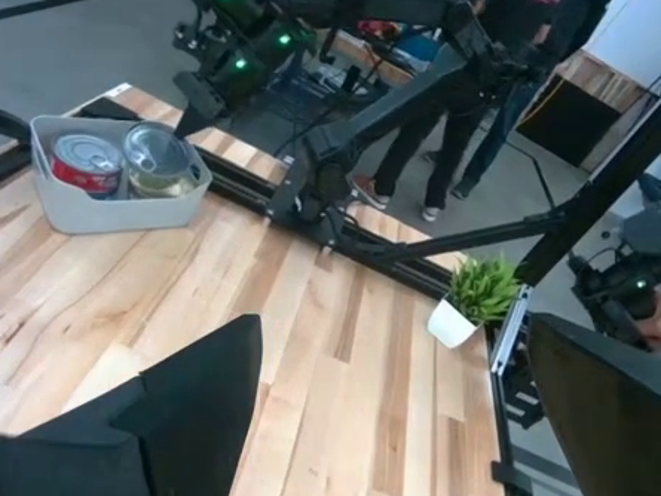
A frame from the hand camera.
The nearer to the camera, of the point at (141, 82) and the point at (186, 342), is the point at (186, 342).
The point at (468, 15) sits 61.8 cm from the camera.
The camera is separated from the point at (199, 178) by 68.6 cm.
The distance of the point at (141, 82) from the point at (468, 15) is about 246.7 cm.
